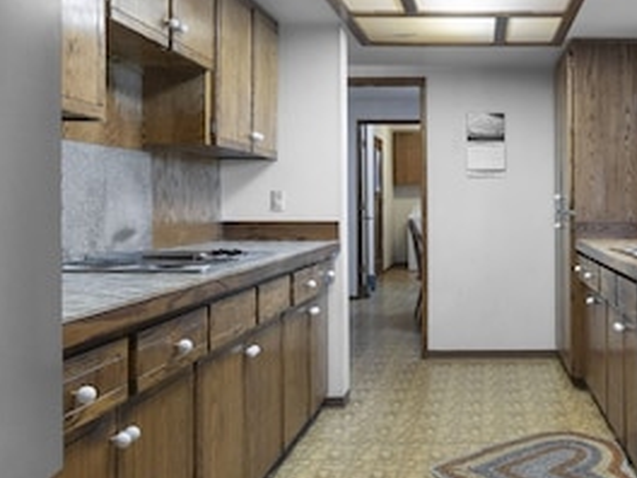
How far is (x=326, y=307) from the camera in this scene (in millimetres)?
4005

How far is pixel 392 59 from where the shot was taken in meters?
4.90

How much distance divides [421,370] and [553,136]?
1896mm

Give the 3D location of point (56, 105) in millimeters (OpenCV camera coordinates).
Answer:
(-354, -189, 1085)

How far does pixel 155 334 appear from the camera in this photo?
1.81 m

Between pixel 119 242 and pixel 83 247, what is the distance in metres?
0.29

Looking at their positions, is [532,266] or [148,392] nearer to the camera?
[148,392]

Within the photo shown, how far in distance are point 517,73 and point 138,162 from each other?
9.77 feet

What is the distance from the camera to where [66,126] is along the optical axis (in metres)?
2.56

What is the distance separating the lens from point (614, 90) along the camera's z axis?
13.5 ft

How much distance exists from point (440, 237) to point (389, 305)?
282 cm

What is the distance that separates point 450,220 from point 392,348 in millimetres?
1106

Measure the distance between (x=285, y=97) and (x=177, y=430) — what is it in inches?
97.2

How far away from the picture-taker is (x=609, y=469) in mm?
2919

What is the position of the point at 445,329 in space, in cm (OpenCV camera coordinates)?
(93, 64, 521)

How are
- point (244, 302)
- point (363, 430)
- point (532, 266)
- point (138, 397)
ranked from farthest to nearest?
1. point (532, 266)
2. point (363, 430)
3. point (244, 302)
4. point (138, 397)

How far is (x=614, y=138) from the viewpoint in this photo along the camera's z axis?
414 cm

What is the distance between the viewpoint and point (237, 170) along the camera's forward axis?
412 centimetres

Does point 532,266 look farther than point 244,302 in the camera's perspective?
Yes

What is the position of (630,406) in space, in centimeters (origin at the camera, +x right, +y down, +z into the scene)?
(118, 63, 264)

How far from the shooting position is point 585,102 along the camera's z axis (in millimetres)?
4163

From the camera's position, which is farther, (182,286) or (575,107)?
(575,107)

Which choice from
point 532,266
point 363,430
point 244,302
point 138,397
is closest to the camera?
point 138,397
